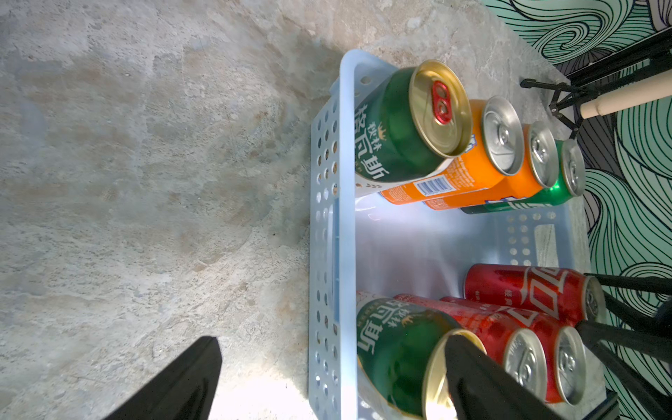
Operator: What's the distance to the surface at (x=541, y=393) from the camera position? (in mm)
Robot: About 159 millimetres.
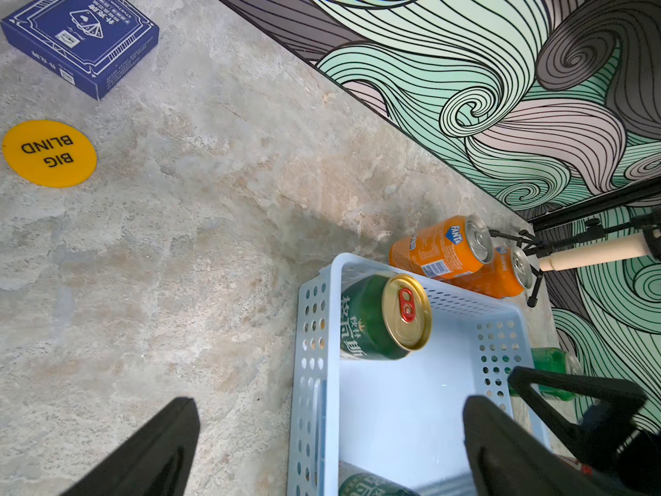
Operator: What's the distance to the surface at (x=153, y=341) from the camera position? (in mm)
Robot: About 209 millimetres.
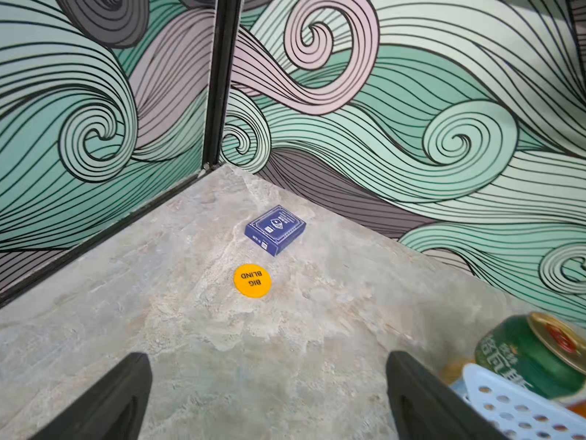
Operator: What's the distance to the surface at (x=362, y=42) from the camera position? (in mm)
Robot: About 414 millimetres.
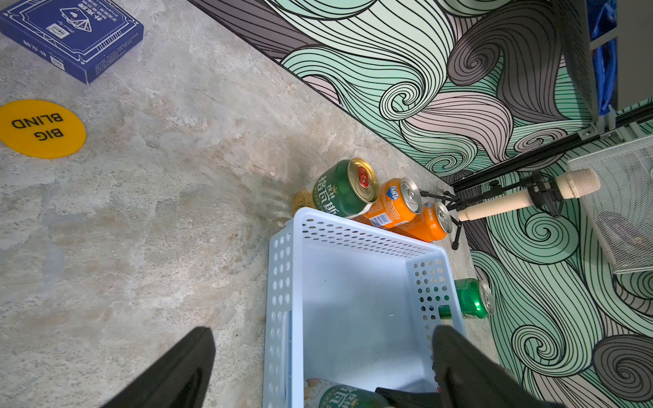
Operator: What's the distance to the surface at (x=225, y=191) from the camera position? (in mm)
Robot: About 276 millimetres.
